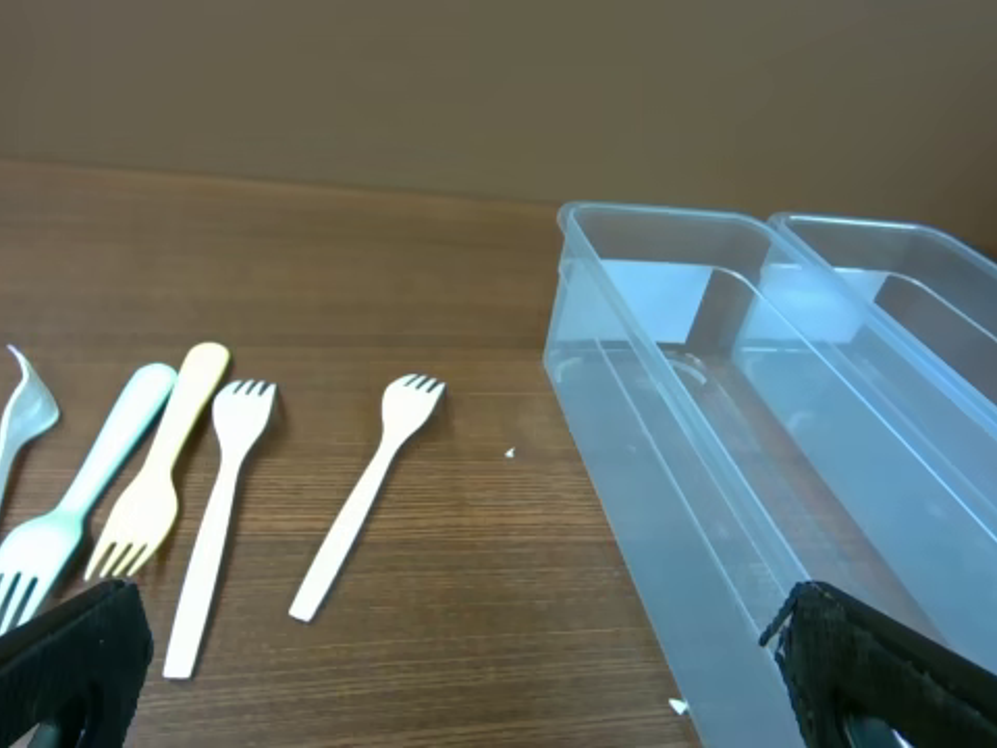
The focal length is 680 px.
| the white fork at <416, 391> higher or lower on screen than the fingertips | higher |
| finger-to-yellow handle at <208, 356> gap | 31cm |
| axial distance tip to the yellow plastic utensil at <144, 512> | 16cm |
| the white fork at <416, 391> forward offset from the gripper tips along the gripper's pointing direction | 25cm |
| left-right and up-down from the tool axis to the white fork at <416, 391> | left: 3cm, down: 9cm |
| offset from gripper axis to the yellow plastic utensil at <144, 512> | left: 14cm, down: 10cm |
